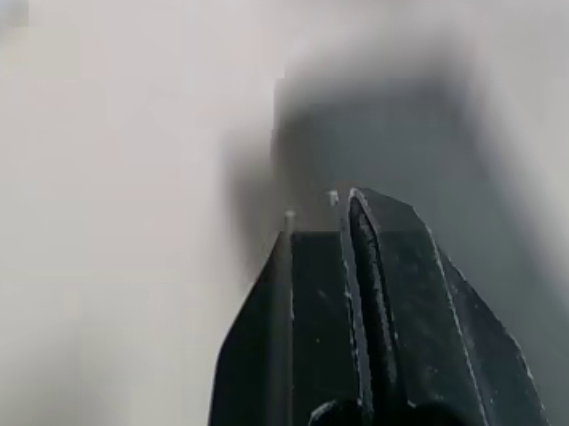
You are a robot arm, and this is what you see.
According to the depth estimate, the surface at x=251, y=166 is 0.204 m from the camera.
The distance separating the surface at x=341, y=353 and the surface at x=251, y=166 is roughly 0.145 m.
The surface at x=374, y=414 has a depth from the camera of 0.062 m.
